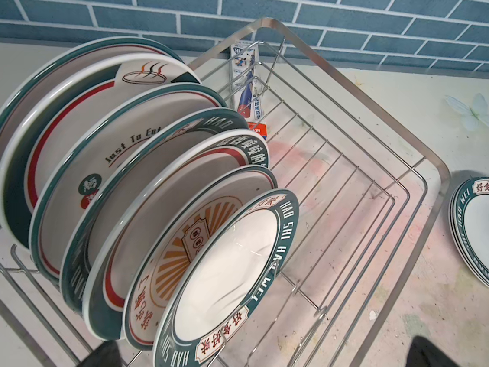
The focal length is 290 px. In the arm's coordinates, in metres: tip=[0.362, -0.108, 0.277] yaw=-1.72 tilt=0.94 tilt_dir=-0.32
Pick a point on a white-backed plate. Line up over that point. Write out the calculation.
White-backed plate: pixel (127, 128)
Going straight down, the gripper lands at: (207, 342)
Offset right in the picture ≈ -0.072 m
Offset up in the picture ≈ 0.121 m
Picture right, in the arm's axes = (cos(yaw), sin(yaw)) = (cos(-1.72), sin(-1.72)) = (-0.149, -0.989)
Picture up, in the arm's axes = (-sin(yaw), cos(yaw)) = (0.989, -0.149)
Move = offset right × picture right + offset up × picture up = -0.072 × (-0.149, -0.989) + 0.121 × (0.989, -0.149) = (0.130, 0.053) m
Goal = tip + move = (0.362, -0.108) + (0.130, 0.053) = (0.492, -0.055) m
Distance to move = √(0.130² + 0.053²) = 0.140 m
Lined up before the move (within 0.02 m)? 0.140 ≥ 0.02, so no
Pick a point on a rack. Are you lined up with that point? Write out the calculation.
Rack: pixel (364, 175)
Going straight down, the gripper lands at: (207, 342)
Offset right in the picture ≈ 0.235 m
Offset up in the picture ≈ 0.215 m
Picture right, in the arm's axes = (cos(yaw), sin(yaw)) = (cos(-1.72), sin(-1.72)) = (-0.149, -0.989)
Picture up, in the arm's axes = (-sin(yaw), cos(yaw)) = (0.989, -0.149)
Move = offset right × picture right + offset up × picture up = 0.235 × (-0.149, -0.989) + 0.215 × (0.989, -0.149) = (0.178, -0.264) m
Goal = tip + move = (0.362, -0.108) + (0.178, -0.264) = (0.540, -0.372) m
Distance to move = √(0.178² + (-0.264)²) = 0.318 m
Lined up (within 0.02 m)? 0.318 ≥ 0.02, so no
